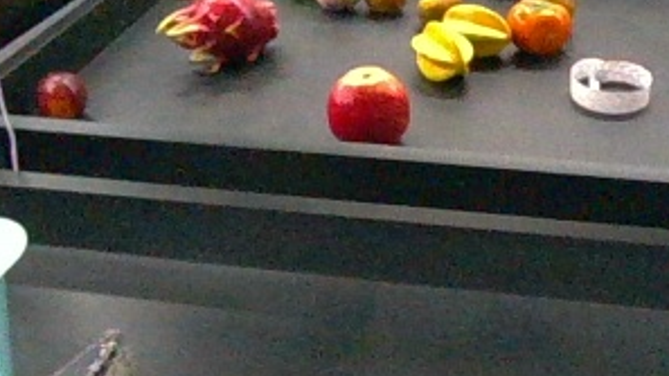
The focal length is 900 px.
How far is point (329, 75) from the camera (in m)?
1.179
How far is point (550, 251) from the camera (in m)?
0.765
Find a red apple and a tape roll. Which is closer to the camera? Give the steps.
Red apple: at (368, 109), depth ≈ 98.8 cm
Tape roll: at (627, 79), depth ≈ 111.1 cm
Comparison: 98.8 < 111.1
Closer to the camera: red apple
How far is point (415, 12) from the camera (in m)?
1.372
